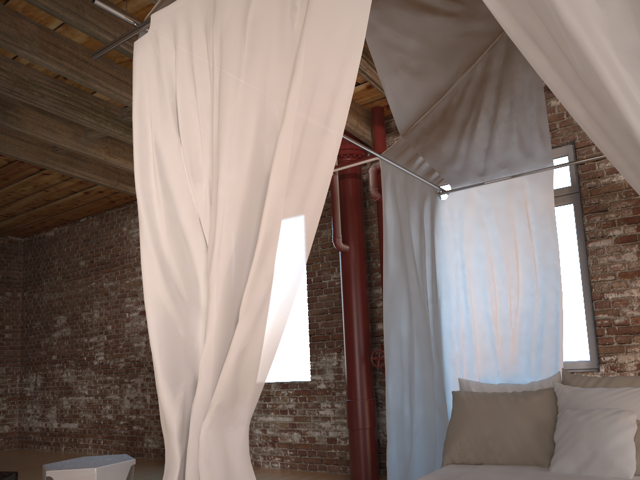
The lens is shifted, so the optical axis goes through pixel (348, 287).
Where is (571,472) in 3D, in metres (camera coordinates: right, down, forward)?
(1.02, 0.84, 2.50)

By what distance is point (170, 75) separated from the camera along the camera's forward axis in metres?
1.56

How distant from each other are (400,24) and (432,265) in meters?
1.40

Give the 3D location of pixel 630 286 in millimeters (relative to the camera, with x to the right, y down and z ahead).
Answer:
(2065, -8, 4016)

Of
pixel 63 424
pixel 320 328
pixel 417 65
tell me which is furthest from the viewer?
pixel 63 424

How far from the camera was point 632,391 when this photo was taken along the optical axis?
2.66 meters

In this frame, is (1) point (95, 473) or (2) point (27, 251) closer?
(1) point (95, 473)

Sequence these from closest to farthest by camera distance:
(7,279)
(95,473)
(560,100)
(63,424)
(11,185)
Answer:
(560,100)
(95,473)
(11,185)
(63,424)
(7,279)

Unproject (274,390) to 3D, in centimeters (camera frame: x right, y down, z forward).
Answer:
(-76, 108, 582)

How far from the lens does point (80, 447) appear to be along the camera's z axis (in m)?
7.69

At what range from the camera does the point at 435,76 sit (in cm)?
263

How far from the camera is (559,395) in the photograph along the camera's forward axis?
112 inches

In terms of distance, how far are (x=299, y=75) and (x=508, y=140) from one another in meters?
2.08

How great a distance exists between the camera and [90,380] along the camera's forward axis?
770 cm

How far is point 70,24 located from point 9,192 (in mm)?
4411

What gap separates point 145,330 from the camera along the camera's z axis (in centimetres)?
710

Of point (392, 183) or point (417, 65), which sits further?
point (392, 183)

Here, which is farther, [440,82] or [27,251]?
[27,251]

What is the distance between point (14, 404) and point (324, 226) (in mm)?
6366

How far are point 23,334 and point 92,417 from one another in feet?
7.64

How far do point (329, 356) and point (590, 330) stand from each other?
241 centimetres

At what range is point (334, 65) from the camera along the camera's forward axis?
1.25 m

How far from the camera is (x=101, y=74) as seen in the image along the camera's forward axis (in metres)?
4.19
